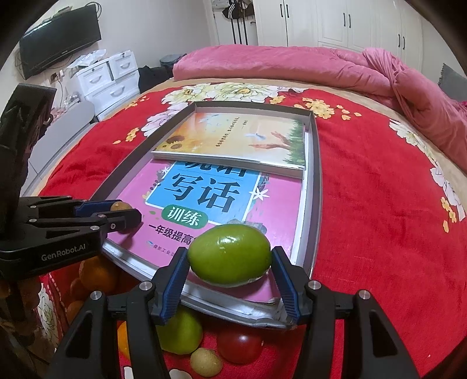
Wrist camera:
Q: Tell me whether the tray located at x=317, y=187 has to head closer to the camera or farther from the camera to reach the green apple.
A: Closer.
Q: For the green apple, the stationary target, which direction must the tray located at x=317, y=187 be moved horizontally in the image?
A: Left.
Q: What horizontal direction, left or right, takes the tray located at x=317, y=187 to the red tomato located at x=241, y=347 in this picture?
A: Left.
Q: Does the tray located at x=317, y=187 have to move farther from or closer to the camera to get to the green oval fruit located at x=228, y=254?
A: Closer.
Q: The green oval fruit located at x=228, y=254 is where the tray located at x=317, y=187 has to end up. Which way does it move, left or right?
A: Left.
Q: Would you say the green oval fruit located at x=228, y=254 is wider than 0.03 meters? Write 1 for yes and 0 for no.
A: 1
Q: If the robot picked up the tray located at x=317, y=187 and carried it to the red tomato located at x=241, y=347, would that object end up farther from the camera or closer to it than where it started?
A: Closer.
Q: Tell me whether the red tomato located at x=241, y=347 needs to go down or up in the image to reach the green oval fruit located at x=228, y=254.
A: Up.
